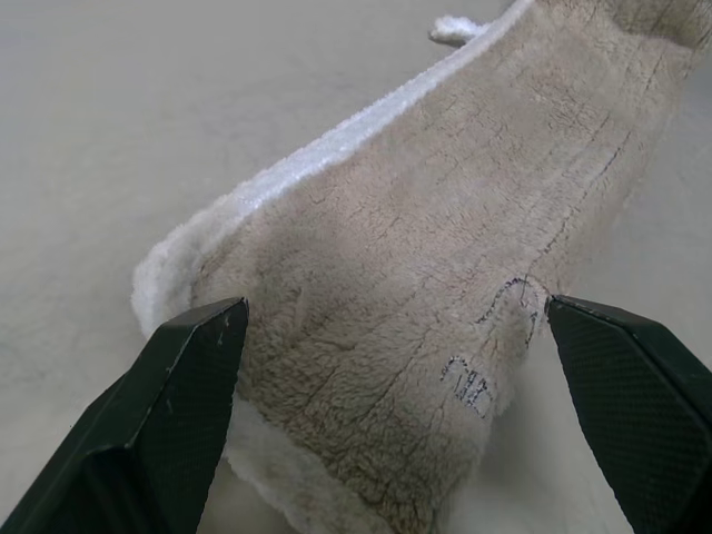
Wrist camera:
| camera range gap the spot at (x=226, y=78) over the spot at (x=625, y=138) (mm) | 35 |
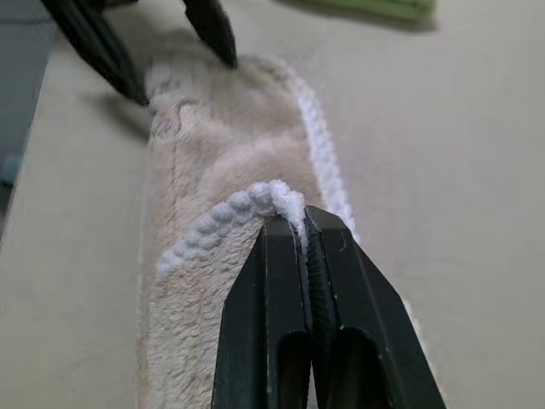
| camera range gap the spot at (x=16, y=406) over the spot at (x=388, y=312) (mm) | 72 |
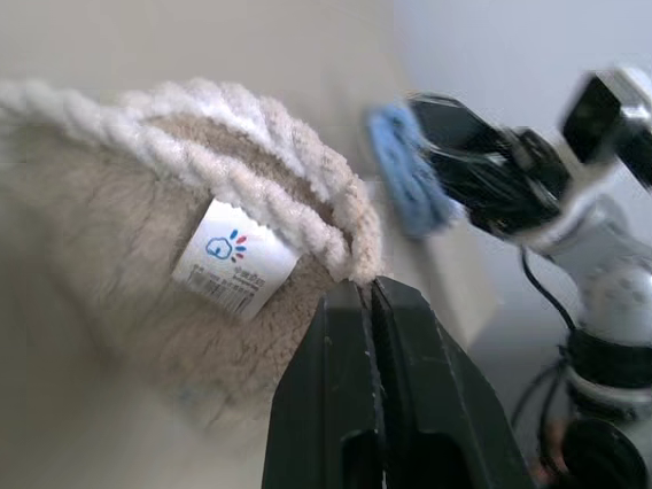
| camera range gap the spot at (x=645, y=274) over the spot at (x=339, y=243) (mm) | 202 |
